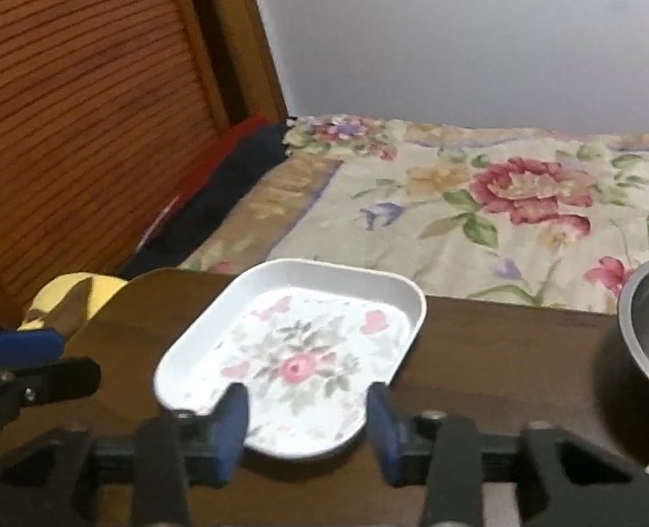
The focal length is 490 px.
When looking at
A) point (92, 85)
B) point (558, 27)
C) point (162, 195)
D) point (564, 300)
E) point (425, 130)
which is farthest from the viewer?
point (558, 27)

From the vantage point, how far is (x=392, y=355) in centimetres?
28.7

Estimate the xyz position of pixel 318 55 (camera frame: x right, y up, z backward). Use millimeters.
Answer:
(-24, 922, -2013)

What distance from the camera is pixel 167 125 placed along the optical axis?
39.95 inches

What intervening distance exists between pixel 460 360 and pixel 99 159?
83.8 centimetres

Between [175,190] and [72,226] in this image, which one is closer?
[72,226]

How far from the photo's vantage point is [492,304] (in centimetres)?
30.1

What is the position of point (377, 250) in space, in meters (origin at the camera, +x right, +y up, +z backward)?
(0.092, 0.023, -0.839)

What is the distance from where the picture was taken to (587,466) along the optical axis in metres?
0.073

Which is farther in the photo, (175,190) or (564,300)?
(175,190)

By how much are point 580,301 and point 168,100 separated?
2.991 ft

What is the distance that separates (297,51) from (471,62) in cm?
78.0

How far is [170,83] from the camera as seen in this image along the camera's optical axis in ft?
3.286

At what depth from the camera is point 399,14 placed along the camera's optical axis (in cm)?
174.3

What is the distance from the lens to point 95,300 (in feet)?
1.750

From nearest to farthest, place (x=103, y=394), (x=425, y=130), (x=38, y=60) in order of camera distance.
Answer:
(x=103, y=394) < (x=38, y=60) < (x=425, y=130)

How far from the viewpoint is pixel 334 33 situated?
1.916 meters

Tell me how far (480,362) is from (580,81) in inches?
69.35

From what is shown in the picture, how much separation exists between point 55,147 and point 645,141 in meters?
1.273

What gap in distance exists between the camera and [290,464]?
241 mm

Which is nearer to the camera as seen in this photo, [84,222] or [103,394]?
[103,394]

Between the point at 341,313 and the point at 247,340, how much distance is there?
0.067m

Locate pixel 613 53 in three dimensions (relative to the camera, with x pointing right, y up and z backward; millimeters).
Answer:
(1074, 789, -1448)
